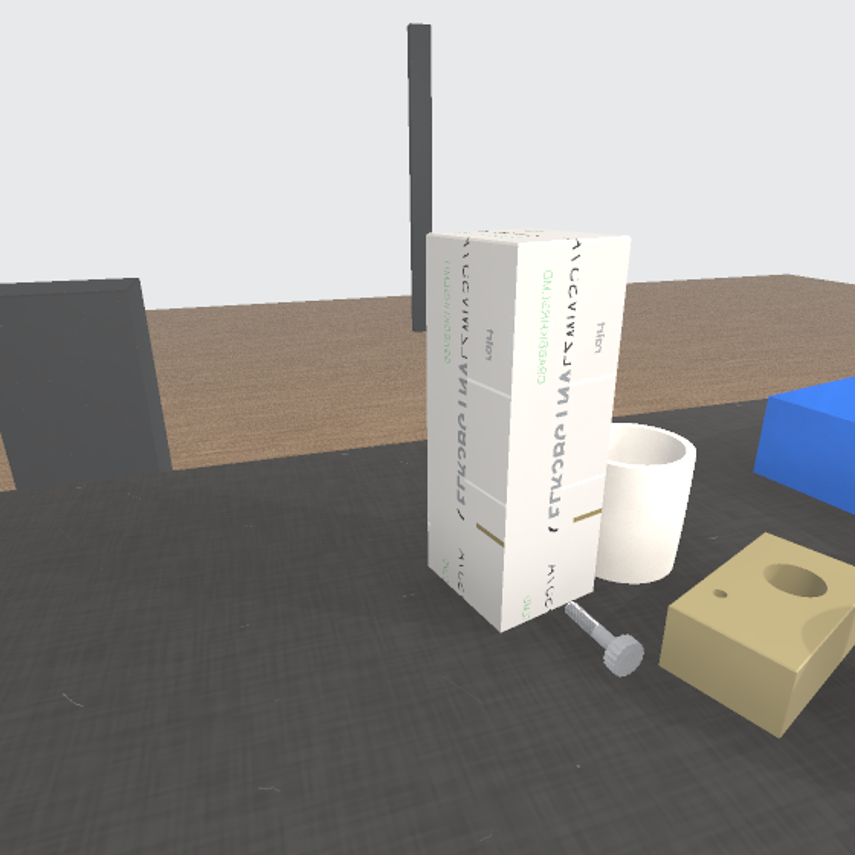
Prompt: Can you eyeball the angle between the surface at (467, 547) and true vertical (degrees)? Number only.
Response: 0

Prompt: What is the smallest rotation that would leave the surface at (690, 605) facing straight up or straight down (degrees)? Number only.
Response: 1

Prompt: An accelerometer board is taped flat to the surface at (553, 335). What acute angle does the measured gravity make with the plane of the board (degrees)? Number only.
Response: 0

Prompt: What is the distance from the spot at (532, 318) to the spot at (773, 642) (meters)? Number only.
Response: 0.132

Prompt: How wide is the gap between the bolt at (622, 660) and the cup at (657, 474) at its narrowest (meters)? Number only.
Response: 0.034

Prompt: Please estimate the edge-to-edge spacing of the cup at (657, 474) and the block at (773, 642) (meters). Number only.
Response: 0.027

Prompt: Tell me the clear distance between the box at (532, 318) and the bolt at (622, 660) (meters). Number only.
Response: 0.008

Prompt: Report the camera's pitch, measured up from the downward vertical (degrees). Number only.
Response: 69

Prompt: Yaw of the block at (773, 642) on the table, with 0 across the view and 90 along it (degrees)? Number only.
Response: 40

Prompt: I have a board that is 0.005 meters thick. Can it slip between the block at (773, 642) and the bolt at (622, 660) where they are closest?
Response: yes

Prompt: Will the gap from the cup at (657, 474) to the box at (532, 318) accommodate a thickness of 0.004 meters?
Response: yes

